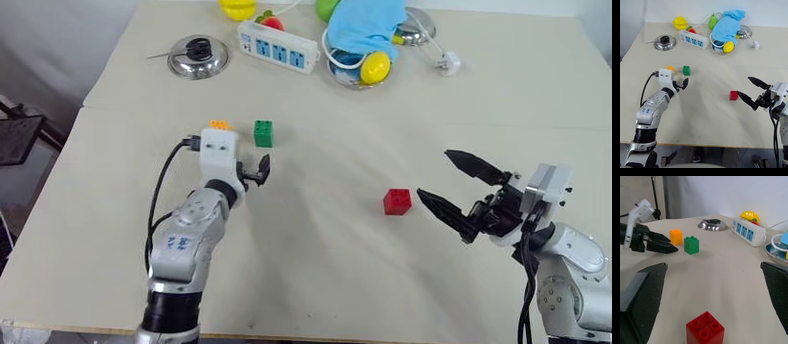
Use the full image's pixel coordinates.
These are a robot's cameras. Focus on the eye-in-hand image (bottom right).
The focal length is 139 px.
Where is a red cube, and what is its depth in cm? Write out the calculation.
Location: (705, 329)
Edge pixels: (686, 327), (724, 327)
Size in the image = 724 - 686 = 38 px
Actual size ≈ 4.2 cm
Depth = focal length · actual size / size in the image = 139 · 4.2 / 38 = 15.4 cm
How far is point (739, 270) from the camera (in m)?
0.327
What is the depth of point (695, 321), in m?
0.156
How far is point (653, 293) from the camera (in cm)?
7.7
